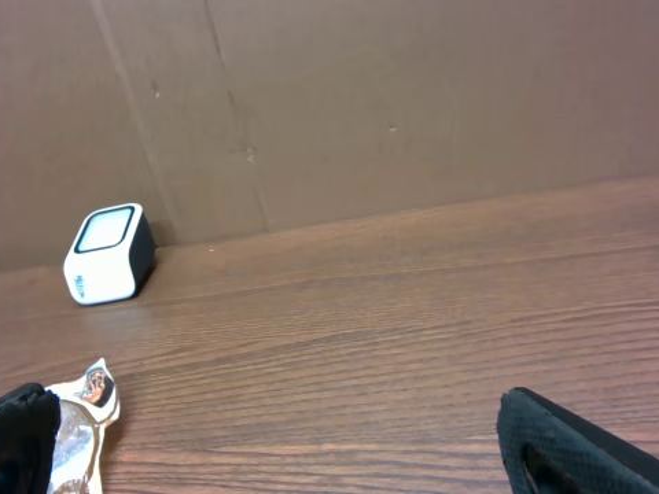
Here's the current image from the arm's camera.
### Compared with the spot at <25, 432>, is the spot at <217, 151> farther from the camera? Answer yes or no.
yes

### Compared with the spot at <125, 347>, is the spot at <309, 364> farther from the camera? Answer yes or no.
no

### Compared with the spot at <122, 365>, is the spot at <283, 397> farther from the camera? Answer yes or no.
no

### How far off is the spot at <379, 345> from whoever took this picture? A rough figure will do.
15 inches

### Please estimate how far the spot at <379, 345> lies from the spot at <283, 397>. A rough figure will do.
4 inches

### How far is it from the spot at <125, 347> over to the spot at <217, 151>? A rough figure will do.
11 inches

